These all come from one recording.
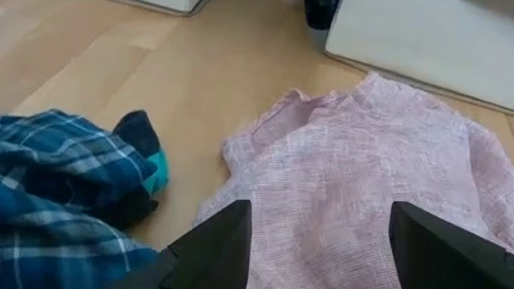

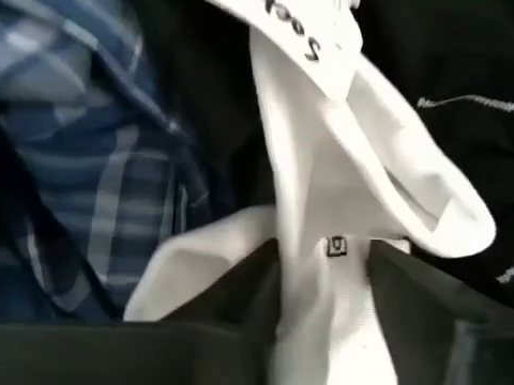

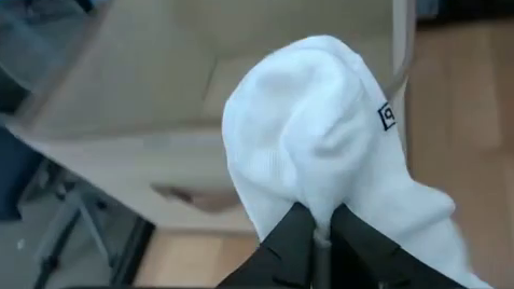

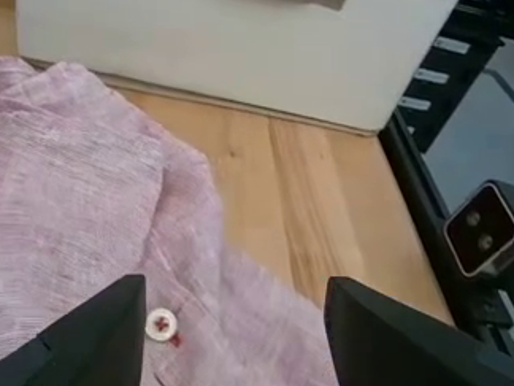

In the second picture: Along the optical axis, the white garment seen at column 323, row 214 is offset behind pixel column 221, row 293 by 28 millimetres.
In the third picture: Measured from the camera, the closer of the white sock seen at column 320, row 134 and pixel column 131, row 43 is the white sock seen at column 320, row 134.
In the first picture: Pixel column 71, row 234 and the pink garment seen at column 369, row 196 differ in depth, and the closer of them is pixel column 71, row 234.
